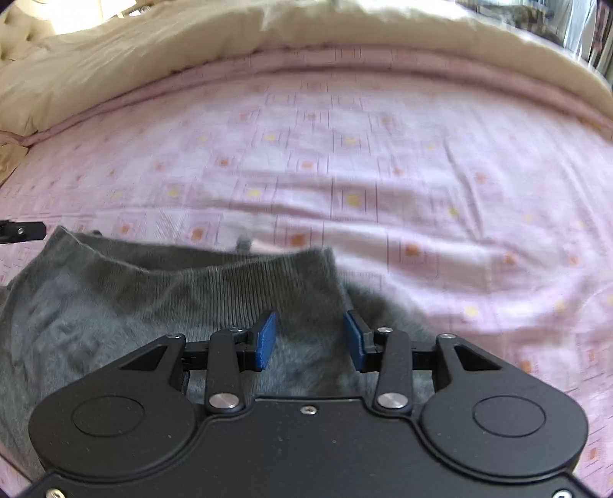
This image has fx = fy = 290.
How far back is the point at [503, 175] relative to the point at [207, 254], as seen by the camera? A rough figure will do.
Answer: Approx. 4 centimeters
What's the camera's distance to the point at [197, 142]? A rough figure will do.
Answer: Approx. 29 centimeters
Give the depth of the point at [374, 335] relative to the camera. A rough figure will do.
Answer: Approx. 10 centimeters
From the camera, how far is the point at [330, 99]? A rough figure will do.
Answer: Approx. 31 centimeters
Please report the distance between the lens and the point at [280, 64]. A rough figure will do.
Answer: Approx. 36 centimeters
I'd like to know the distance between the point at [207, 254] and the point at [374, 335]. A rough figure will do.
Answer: Approx. 13 centimeters
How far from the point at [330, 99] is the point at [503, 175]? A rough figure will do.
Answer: Approx. 21 centimeters
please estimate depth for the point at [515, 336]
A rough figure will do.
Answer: Approx. 15 centimeters
